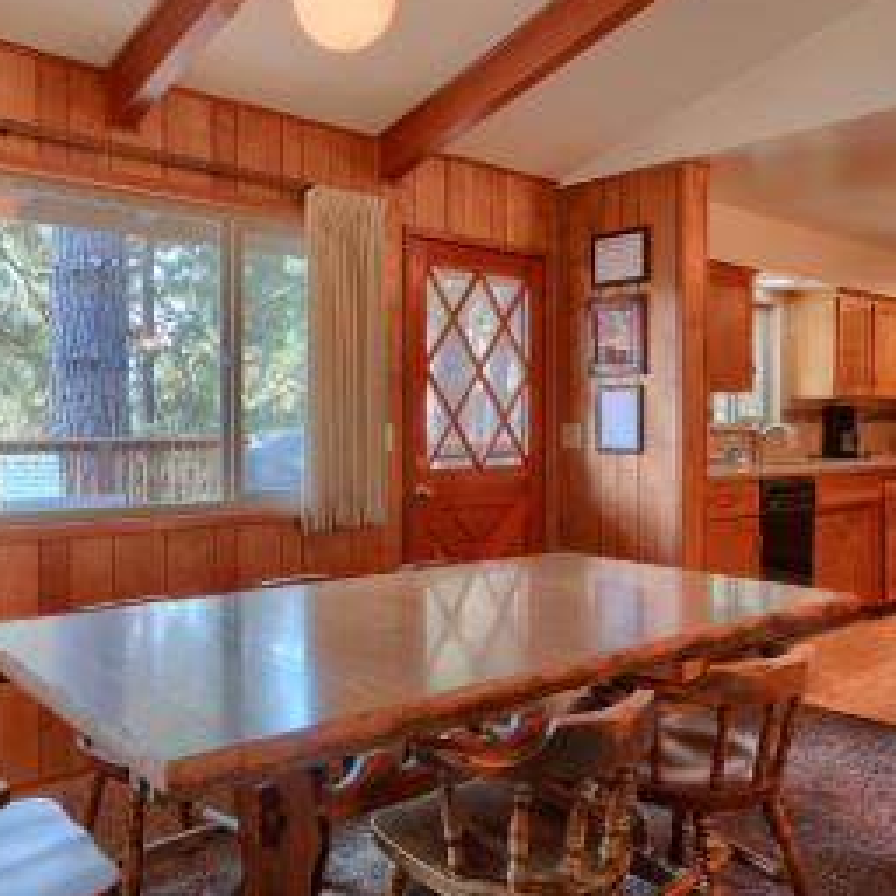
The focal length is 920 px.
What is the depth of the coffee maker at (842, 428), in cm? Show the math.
Edge pixels: (840, 403), (840, 459)
Physical size ≈ 38.6 cm
Size in pixels = 459 − 403 = 56 px
Depth = focal length × physical size / size in pixels = 920 × 38.6 / 56 = 634.1 cm
